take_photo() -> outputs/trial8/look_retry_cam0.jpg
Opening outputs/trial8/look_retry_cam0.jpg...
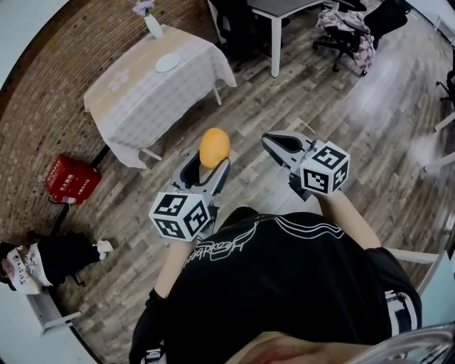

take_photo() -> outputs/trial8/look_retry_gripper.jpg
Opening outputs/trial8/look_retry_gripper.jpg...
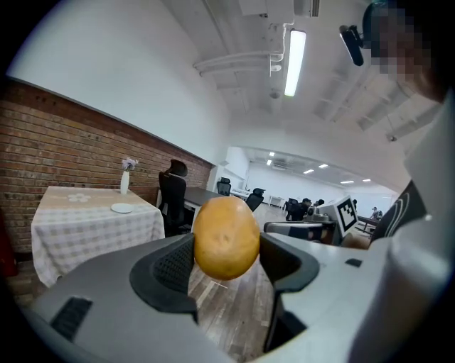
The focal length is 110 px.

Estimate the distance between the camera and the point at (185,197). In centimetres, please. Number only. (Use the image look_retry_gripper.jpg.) 136
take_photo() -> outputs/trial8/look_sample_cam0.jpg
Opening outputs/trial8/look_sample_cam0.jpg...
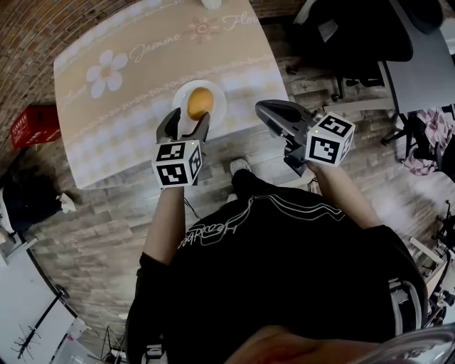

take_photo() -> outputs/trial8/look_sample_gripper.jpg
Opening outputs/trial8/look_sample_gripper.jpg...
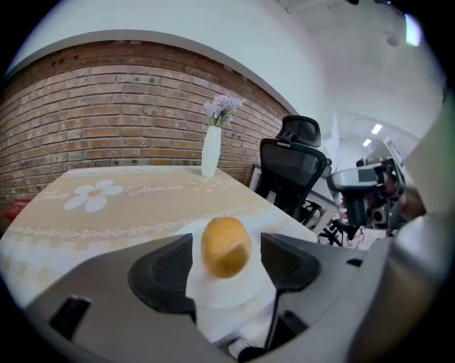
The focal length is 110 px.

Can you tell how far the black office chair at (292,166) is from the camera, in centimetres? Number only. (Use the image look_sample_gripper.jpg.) 63
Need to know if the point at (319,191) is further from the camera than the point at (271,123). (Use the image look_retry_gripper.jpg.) yes
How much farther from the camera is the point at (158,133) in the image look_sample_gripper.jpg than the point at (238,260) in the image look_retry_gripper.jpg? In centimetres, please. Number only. 46
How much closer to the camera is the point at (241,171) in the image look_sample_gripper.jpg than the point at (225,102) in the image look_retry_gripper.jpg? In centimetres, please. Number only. 148
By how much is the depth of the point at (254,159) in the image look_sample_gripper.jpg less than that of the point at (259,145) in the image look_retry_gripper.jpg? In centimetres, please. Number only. 166
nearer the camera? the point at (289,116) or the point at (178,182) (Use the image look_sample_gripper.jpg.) point at (178,182)
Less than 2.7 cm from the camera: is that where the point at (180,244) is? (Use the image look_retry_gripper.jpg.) no
